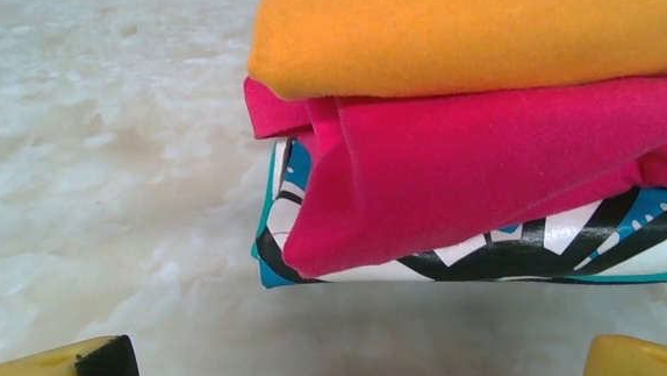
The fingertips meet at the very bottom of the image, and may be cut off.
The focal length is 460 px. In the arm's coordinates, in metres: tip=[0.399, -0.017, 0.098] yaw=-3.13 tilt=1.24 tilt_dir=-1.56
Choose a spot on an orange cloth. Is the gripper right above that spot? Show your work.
Orange cloth: at (574, 9)
Spot straight below the gripper: below the picture
Gap right in the picture ≈ 0.054 m
Gap up in the picture ≈ 0.071 m
Picture right, in the arm's axes = (cos(yaw), sin(yaw)) = (cos(-3.13), sin(-3.13)) = (-1.000, -0.012)
Picture up, in the arm's axes = (-sin(yaw), cos(yaw)) = (0.012, -1.000)
Move = gap right × picture right + gap up × picture up = 0.054 × (-1.000, -0.012) + 0.071 × (0.012, -1.000) = (-0.053, -0.072) m
Goal = tip + move = (0.399, -0.017) + (-0.053, -0.072) = (0.346, -0.089) m
Length of the move = √((-0.053)² + (-0.072)²) = 0.089 m
Lined up (within 0.02 m)? 0.089 ≥ 0.02, so no
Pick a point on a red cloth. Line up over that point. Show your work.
Red cloth: at (417, 175)
Spot straight below the gripper: below the picture
Gap right in the picture ≈ 0.013 m
Gap up in the picture ≈ 0.043 m
Picture right, in the arm's axes = (cos(yaw), sin(yaw)) = (cos(-3.13), sin(-3.13)) = (-1.000, -0.012)
Picture up, in the arm's axes = (-sin(yaw), cos(yaw)) = (0.012, -1.000)
Move = gap right × picture right + gap up × picture up = 0.013 × (-1.000, -0.012) + 0.043 × (0.012, -1.000) = (-0.012, -0.043) m
Goal = tip + move = (0.399, -0.017) + (-0.012, -0.043) = (0.387, -0.060) m
Length of the move = √((-0.012)² + (-0.043)²) = 0.045 m
Lined up to begin with (within 0.02 m)? 0.045 ≥ 0.02, so no
